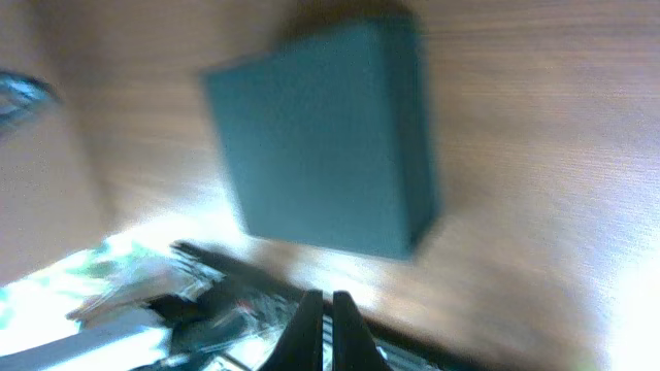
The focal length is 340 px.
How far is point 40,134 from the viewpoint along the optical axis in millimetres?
748

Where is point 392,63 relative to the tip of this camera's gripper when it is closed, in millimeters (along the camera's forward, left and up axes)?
(142, -47, 120)

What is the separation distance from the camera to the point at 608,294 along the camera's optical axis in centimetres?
26.6

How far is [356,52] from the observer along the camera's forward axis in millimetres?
226

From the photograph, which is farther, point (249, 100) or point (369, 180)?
point (249, 100)

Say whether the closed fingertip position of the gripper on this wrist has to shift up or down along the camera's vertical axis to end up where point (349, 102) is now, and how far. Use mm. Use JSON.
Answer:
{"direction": "up", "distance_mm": 94}

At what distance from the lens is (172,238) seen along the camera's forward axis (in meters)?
0.699

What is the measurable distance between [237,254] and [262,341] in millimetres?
154

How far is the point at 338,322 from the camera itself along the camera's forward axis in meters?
0.073

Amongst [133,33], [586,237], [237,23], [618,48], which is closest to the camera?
[618,48]

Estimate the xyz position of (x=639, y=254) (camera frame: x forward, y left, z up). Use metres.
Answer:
(0.245, -0.231, -0.052)

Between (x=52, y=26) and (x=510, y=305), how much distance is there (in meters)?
0.910

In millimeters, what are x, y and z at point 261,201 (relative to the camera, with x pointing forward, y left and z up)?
(343, 67, -18)

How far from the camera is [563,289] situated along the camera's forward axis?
285 mm

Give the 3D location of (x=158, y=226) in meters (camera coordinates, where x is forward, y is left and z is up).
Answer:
(0.719, 0.364, -0.091)

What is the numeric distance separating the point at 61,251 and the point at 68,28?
1.750ft

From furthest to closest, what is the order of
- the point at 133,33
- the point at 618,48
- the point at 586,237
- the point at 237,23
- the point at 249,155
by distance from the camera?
the point at 133,33 > the point at 237,23 > the point at 249,155 > the point at 586,237 > the point at 618,48

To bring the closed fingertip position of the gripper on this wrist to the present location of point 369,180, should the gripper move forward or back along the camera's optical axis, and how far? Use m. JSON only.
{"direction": "forward", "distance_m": 0.163}

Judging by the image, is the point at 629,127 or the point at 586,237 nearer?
the point at 629,127

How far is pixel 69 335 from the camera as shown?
1.300ft

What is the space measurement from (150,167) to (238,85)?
430 mm

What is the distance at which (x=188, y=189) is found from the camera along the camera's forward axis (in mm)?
588

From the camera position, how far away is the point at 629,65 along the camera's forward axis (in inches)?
8.34

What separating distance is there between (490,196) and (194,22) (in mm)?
404

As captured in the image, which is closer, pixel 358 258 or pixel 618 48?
pixel 618 48

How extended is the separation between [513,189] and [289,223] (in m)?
0.203

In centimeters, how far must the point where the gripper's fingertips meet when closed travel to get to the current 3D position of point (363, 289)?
34.9
